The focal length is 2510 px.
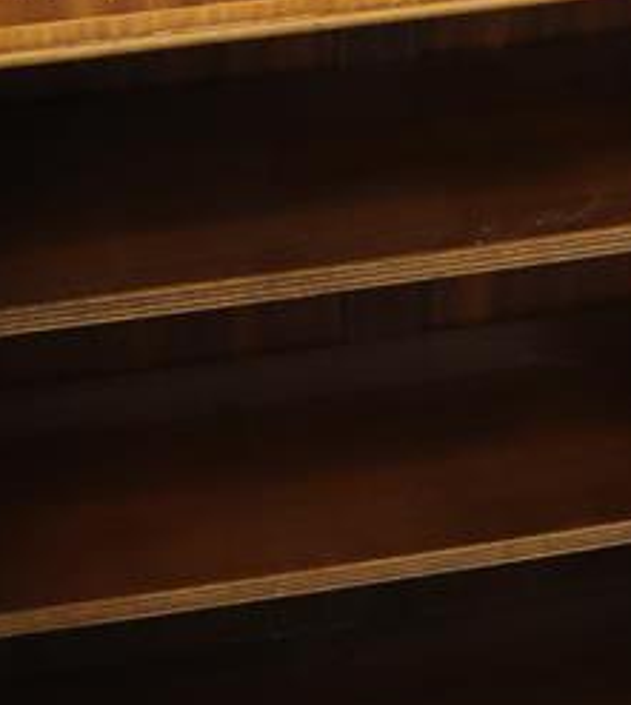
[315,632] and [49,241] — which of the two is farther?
[315,632]

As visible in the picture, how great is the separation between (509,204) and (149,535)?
0.34 m

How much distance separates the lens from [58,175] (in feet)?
5.58

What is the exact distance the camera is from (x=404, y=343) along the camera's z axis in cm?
196

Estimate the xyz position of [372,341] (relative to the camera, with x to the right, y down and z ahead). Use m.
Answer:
(0.04, -0.01, 1.96)

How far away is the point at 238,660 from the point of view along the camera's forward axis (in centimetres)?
207

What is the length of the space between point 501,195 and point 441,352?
12.4 inches

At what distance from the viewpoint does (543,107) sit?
1.75 metres

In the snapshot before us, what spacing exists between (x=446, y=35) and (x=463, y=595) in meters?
0.51

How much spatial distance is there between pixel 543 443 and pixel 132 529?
1.02 feet

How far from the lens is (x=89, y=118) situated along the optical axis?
177 centimetres

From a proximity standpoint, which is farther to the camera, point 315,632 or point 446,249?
point 315,632

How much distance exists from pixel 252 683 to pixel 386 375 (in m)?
0.30

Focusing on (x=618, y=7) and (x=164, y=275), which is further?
(x=618, y=7)

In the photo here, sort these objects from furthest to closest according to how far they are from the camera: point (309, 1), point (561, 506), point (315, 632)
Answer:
point (315, 632) > point (561, 506) > point (309, 1)

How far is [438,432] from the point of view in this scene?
1847 mm

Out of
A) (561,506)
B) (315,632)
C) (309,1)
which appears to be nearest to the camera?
(309,1)

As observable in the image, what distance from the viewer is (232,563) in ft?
5.59

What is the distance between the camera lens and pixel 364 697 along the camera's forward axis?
6.64 ft

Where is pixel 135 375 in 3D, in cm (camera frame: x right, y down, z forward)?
(-14, 2, 193)

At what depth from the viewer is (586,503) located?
1.76m

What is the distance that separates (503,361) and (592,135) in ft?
0.88

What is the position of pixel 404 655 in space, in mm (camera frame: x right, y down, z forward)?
(73, 250, 2071)
